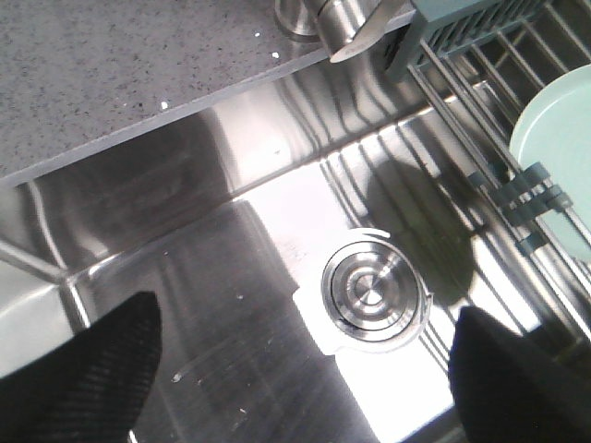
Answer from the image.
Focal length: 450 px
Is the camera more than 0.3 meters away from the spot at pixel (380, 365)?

Yes

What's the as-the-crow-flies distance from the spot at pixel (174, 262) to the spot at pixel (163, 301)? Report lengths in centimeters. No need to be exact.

4 centimeters

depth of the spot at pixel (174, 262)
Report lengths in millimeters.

479 millimeters

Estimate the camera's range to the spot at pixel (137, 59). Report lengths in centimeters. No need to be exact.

34 centimeters

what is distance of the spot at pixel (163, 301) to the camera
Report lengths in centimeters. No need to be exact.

47 centimeters

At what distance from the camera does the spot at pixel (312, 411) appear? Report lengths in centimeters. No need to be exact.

45 centimeters

